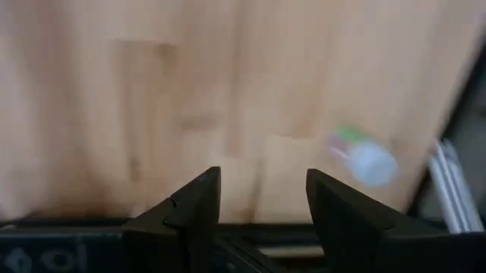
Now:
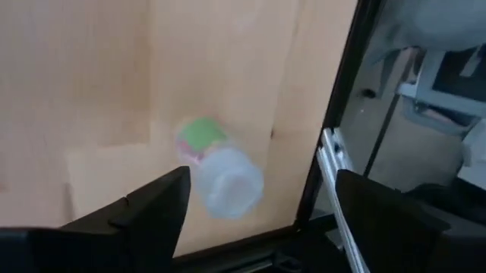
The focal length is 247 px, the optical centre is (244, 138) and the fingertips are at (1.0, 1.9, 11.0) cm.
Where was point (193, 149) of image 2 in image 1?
[345, 142]
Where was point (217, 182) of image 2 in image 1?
[365, 162]
